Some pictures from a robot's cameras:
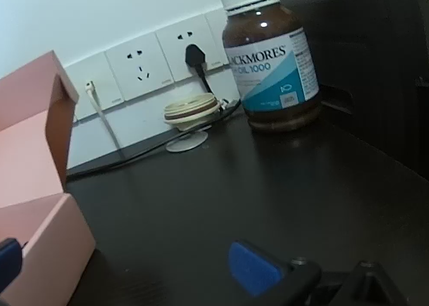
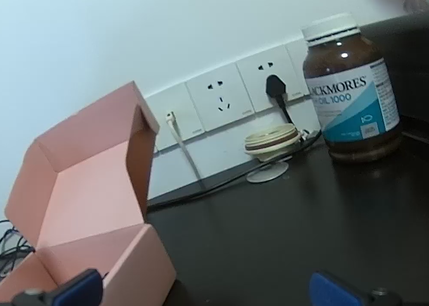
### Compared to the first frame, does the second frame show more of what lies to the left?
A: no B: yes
B

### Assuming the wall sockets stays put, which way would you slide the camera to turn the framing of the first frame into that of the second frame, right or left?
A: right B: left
B

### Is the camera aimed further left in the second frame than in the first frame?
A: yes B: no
A

